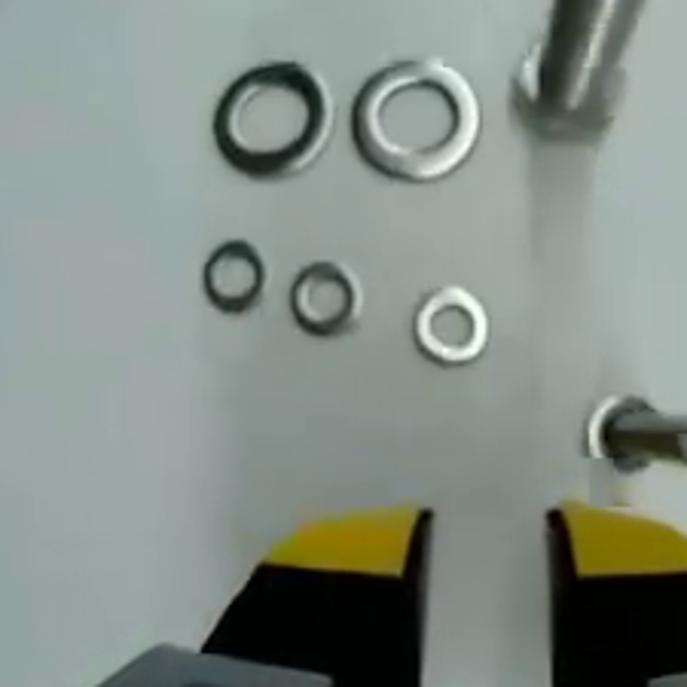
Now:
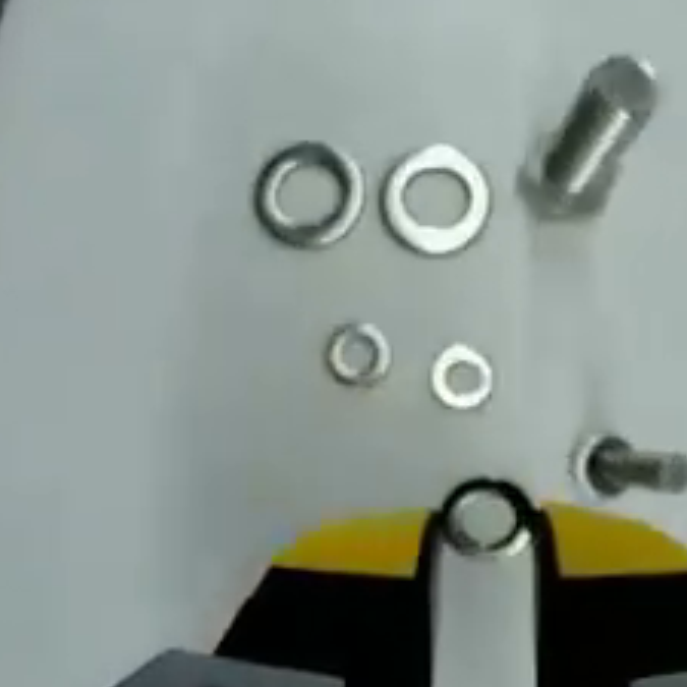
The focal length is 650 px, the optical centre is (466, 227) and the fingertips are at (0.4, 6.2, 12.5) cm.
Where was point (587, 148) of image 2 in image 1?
[581, 41]
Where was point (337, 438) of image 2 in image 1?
[308, 394]
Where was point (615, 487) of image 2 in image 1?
[632, 459]
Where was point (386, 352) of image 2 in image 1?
[360, 294]
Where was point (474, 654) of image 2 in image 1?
[466, 649]
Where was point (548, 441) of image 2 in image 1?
[553, 401]
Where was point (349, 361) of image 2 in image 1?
[318, 305]
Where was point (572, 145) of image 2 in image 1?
[565, 42]
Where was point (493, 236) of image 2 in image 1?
[483, 159]
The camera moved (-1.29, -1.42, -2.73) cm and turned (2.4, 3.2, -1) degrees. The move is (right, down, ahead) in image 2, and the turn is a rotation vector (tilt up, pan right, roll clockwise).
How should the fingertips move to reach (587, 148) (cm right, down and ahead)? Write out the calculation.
Same point in image 1: (581, 41)
Lens distortion: small
Without the rotation = (581, 41) rotated by (-2.4, -3.2, 1) degrees = (546, 73)
Parallax in y = 73 - 148 = -75 px
Pixels from centre = 73 - 227 = -154 px
Depth = (focal length * move down - pixels from centre * move ahead) / parallax = (650 * (-1.42) - (-154) * (-2.73)) / (-75) = (-923 - 420.42) / (-75) = -1343.42 / (-75) = 17.9 cm
Right of the camera = (x - centre x) * depth / focal length = (587 - 466) * 17.9 / 650 = 3.3 cm
Down from the camera = (y - centre y) * depth / focal length = (148 - 227) * 17.9 / 650 = -2.2 cm
From the fingertips = (right, down, depth) - fingertips = (3.3, -2.2, 17.9) - (0.4, 6.2, 12.5) = (2.9, -8.4, 5.4) cm
Between the fingers? no
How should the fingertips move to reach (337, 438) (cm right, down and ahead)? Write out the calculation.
Same point in image 1: (308, 394)
Lens distortion: small
Without the rotation = (308, 394) rotated by (-2.4, -3.2, 1) degrees = (264, 423)
Parallax in x = 264 - 337 = -73 px
Pixels from centre = 264 - 466 = -202 px
Depth = (focal length * move right - pixels from centre * move ahead) / parallax = (650 * (-1.29) - (-202) * (-2.73)) / (-73) = (-838.5 - 551.46) / (-73) = -1389.96 / (-73) = 19.0 cm
Right of the camera ~ -4.0 cm
Down from the camera ~ 6.5 cm
From the fingertips = (right, down, depth) - fingertips = (-4.0, 6.5, 19.0) - (0.4, 6.2, 12.5) = (-4.4, 0.3, 6.5) cm
Between the fingers? no
